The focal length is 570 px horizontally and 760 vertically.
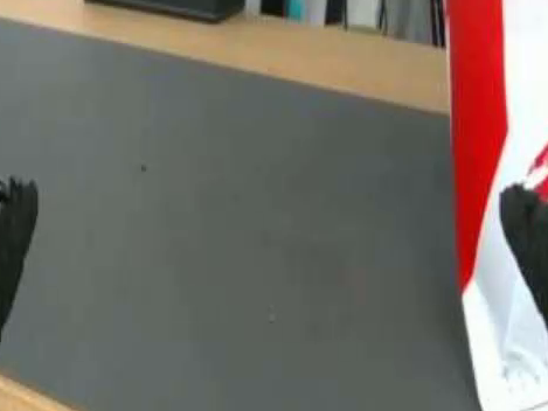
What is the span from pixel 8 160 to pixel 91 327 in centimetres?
17.2

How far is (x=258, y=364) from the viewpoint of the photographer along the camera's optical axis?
0.878 feet

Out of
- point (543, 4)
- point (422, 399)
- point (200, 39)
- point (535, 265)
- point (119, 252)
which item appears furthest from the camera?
point (200, 39)

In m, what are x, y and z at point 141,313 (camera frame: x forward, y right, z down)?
(0.286, -0.067, 0.041)

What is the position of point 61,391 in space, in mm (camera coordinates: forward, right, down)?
(243, -93, 61)

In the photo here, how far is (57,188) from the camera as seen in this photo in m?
0.374

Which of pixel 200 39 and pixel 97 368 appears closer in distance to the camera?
pixel 97 368

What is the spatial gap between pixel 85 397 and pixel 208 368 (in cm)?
5.6

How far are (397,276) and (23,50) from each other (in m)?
0.443

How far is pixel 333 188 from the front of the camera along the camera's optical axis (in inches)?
16.19

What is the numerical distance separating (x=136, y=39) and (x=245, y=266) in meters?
0.399

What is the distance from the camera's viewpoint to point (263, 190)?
398mm

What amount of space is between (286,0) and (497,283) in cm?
81.5

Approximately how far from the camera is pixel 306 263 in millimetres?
337

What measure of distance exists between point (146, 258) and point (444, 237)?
0.188 m

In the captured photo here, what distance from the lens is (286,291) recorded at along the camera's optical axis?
313mm

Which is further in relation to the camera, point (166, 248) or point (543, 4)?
point (166, 248)

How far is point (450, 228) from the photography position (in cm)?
38.2

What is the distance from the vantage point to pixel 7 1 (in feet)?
2.446

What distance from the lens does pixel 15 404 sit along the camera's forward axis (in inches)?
9.34

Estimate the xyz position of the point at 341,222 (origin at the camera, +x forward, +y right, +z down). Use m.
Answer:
(0.377, 0.043, 0.008)

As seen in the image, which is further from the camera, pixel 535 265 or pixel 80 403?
pixel 80 403

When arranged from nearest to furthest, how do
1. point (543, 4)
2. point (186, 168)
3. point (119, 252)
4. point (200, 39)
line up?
point (543, 4) → point (119, 252) → point (186, 168) → point (200, 39)
